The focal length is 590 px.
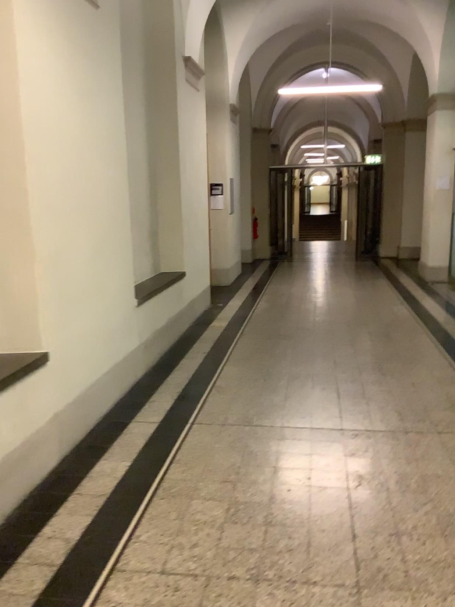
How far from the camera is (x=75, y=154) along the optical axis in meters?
3.72

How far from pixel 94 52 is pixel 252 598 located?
352 centimetres

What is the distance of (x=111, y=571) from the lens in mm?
2433

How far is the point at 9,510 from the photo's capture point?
2921 mm

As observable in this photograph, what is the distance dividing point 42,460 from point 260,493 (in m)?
1.24

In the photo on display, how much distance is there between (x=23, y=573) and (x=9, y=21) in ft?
8.51

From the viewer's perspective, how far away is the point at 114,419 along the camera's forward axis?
416cm

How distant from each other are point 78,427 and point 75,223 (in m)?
1.32

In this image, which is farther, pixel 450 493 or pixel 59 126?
pixel 59 126

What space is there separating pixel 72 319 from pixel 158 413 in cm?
100

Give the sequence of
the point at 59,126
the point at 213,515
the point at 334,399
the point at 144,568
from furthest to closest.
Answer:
the point at 334,399, the point at 59,126, the point at 213,515, the point at 144,568

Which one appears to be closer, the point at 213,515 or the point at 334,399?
the point at 213,515

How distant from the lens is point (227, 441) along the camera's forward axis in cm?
372

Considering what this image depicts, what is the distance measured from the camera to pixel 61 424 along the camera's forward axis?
3.55 m

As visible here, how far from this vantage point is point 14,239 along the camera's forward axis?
3158 mm

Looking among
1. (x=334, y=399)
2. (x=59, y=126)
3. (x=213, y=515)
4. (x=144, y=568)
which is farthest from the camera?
(x=334, y=399)

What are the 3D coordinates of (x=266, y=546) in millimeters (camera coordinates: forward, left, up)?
(2592, -171, -1078)

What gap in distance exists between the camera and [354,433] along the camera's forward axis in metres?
3.82

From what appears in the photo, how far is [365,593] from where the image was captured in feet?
7.45

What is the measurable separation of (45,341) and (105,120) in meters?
1.86

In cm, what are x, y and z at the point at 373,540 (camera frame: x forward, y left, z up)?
(261, -65, -106)

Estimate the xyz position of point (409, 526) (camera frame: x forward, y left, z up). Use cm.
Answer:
(271, -85, -104)

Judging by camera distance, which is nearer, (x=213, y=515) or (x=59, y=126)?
(x=213, y=515)
